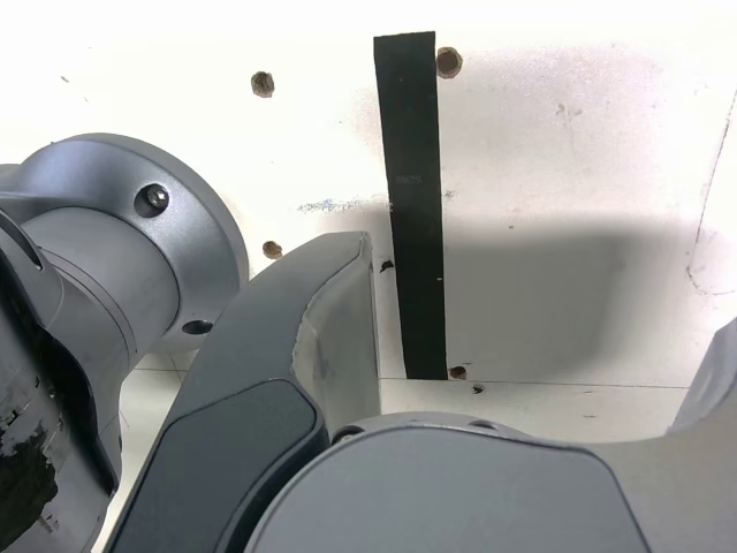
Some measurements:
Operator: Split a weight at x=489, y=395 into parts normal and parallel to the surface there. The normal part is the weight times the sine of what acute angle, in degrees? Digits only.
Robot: 90
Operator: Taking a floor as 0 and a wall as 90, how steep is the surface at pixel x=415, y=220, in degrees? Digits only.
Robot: 0
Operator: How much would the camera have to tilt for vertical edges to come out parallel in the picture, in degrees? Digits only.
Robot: 57
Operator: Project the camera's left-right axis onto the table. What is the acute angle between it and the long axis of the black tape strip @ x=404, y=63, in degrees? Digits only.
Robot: 83
